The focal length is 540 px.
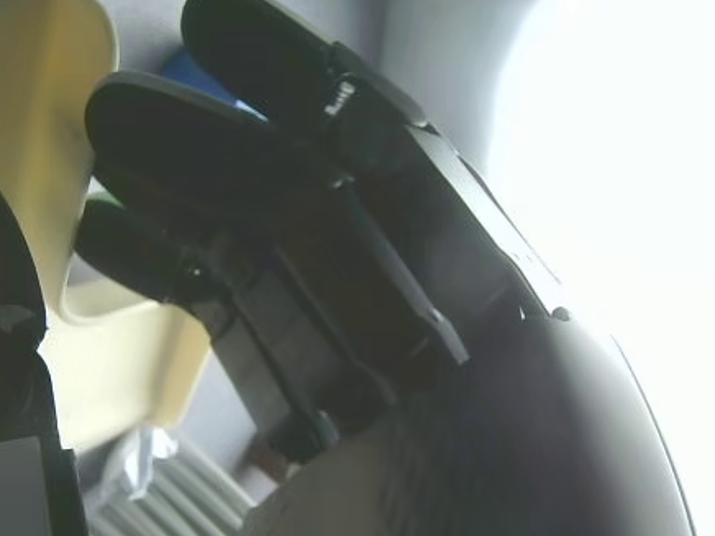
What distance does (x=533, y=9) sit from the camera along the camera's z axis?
265 mm

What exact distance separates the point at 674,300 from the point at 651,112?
11.3 cm

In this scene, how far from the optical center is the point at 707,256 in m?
0.28

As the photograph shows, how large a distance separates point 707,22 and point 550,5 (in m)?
0.07

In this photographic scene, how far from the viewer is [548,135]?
29.7cm

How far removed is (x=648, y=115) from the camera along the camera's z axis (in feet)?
0.85

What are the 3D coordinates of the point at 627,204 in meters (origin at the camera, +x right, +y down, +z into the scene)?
(0.143, -0.033, 0.293)

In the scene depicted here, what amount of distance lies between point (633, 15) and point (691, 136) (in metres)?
0.06

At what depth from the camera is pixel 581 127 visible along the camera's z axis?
28.3 cm

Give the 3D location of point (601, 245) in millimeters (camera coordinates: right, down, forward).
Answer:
(140, -13, 316)

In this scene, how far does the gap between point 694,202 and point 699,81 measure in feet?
0.20

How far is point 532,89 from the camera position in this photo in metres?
0.29

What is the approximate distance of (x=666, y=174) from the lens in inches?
10.66

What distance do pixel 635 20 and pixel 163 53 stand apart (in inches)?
7.57

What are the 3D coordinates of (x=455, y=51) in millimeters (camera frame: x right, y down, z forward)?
(52, -114, 302)

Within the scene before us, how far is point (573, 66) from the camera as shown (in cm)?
26.9

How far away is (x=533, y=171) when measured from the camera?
12.39 inches
